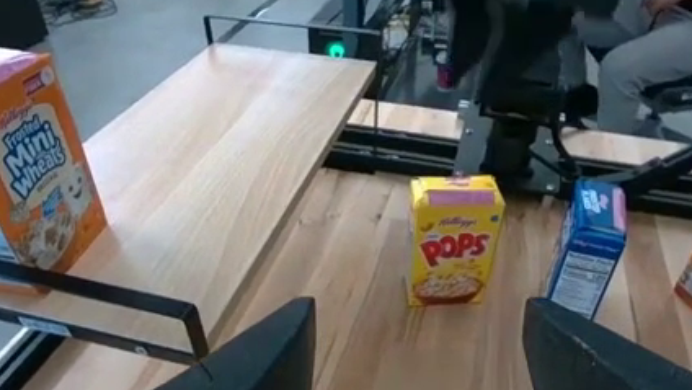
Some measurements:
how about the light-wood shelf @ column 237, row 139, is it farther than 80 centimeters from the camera No
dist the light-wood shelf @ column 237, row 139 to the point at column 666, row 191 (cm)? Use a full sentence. Going straight from the light-wood shelf @ column 237, row 139 to the point at column 666, row 191 covers 50.7 centimeters.
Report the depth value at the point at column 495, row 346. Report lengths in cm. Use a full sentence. In this image, the depth of the point at column 495, row 346 is roughly 45.7 centimeters.
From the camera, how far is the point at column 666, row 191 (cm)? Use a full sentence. From where the picture was taken, the point at column 666, row 191 is about 61.6 centimeters away.
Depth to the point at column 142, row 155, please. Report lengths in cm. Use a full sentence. Seen from the camera, the point at column 142, row 155 lies at a depth of 44.0 centimeters.
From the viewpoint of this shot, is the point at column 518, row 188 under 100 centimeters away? Yes
